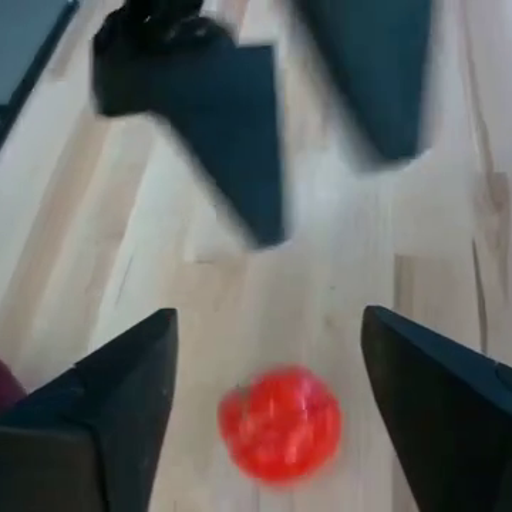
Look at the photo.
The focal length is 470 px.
Determine the physical width of the red fruit. -> 5.1 centimetres
